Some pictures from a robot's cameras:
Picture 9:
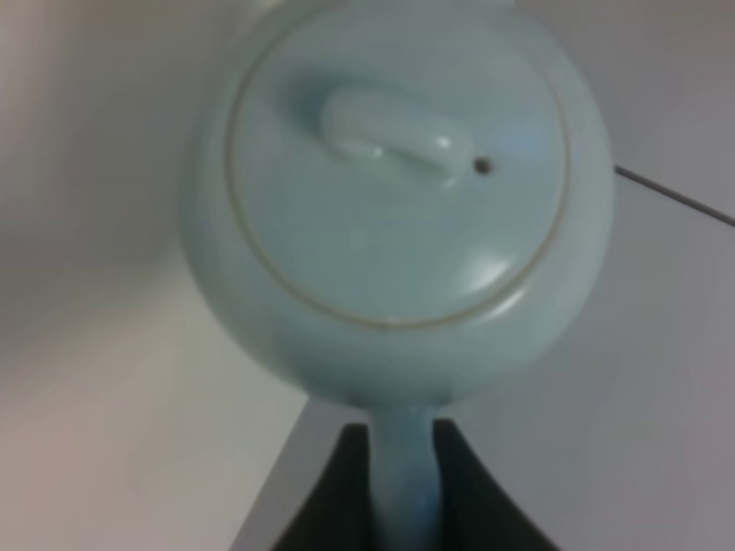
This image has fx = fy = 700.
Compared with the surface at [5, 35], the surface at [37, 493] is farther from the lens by 3 in.
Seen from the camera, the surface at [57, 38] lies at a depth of 6 in.
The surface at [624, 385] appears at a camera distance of 15 in.
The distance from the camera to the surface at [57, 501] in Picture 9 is 9 in.
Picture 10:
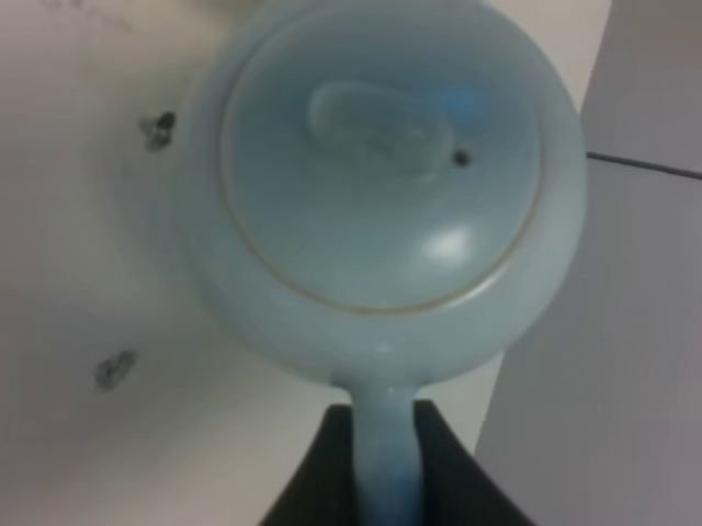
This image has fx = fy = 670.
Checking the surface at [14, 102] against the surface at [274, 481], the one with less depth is the surface at [14, 102].
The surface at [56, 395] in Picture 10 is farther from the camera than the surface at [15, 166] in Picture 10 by 1 in.
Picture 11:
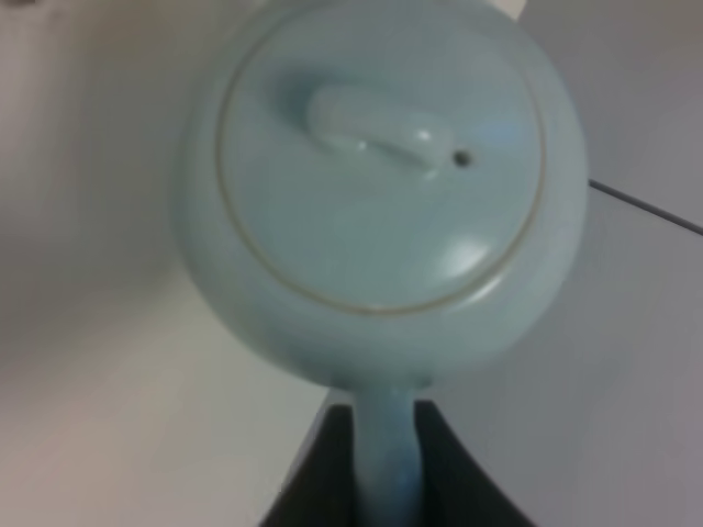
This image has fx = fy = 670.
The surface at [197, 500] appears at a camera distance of 11 in.
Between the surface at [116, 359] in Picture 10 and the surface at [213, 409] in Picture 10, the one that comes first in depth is the surface at [116, 359] in Picture 10.
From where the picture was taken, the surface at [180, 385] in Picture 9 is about 10 in away.
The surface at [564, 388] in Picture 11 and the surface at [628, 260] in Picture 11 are 3 in apart.
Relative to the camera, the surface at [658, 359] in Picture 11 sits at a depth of 15 in.
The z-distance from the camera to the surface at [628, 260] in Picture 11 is 16 in.
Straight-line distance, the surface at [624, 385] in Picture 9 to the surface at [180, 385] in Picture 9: 10 in.
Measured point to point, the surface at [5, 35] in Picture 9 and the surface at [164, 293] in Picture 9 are 3 in apart.
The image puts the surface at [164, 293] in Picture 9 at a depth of 9 in.
